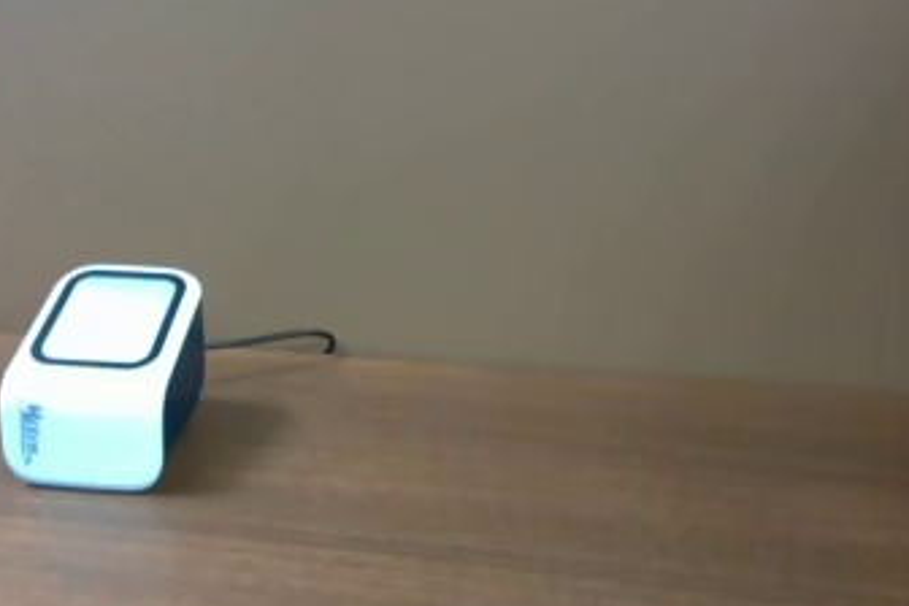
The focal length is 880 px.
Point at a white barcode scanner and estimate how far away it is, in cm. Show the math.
Location: (106, 371)
Endpoints: (6, 369), (201, 384)
Apparent size = √((201 - 6)² + (384 - 369)²) = 196 px
Actual size ≈ 10.2 cm
Distance from the camera = focal length × actual size / apparent size = 880 × 10.2 / 196 = 45.8 cm
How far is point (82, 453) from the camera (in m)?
0.46
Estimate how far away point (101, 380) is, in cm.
45.2
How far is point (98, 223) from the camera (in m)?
0.62
